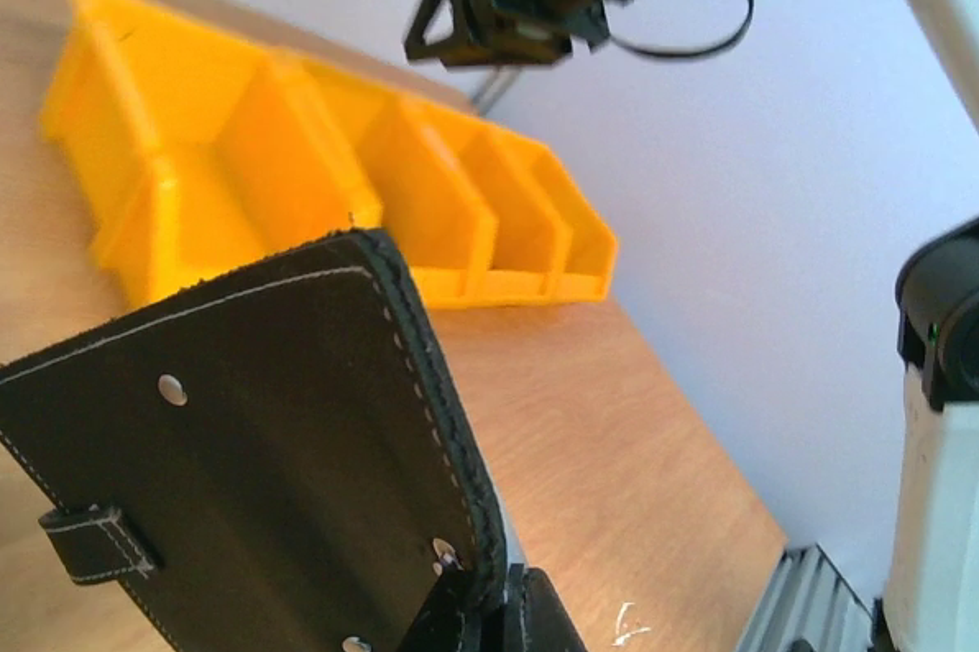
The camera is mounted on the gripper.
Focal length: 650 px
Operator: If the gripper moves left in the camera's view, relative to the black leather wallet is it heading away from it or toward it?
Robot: toward it
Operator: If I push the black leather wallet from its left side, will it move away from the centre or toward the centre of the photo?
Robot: toward the centre
